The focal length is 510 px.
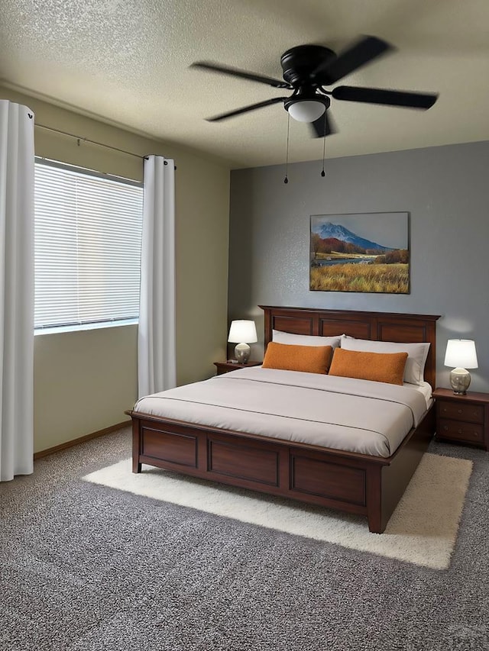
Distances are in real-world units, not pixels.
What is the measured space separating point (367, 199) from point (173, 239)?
201 centimetres

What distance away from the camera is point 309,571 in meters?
2.47

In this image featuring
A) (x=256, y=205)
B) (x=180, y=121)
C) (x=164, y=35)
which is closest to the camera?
(x=164, y=35)

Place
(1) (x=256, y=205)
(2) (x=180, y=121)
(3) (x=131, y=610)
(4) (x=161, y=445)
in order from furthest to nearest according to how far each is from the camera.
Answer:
(1) (x=256, y=205) > (2) (x=180, y=121) > (4) (x=161, y=445) > (3) (x=131, y=610)

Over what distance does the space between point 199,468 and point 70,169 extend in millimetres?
2540

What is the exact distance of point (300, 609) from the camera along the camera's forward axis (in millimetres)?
2176

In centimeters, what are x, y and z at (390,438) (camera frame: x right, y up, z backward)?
(86, -67, -302)

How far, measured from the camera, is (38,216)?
152 inches

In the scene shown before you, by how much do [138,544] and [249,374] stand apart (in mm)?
2160

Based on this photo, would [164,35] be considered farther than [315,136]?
No

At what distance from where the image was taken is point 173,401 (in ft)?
11.9

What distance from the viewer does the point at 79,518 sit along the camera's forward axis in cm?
295

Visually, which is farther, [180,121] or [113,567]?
[180,121]

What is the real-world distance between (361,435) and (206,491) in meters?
1.10

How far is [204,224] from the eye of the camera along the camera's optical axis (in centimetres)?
567

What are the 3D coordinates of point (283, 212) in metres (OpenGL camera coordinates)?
(0.44, 1.27, -5.73)

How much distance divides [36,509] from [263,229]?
12.7 feet

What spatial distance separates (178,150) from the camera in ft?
17.1

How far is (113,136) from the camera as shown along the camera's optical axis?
444 cm

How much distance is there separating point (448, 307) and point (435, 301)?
130 millimetres

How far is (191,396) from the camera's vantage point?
3.73 metres

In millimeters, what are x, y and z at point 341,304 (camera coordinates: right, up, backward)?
(1023, 218, -5422)
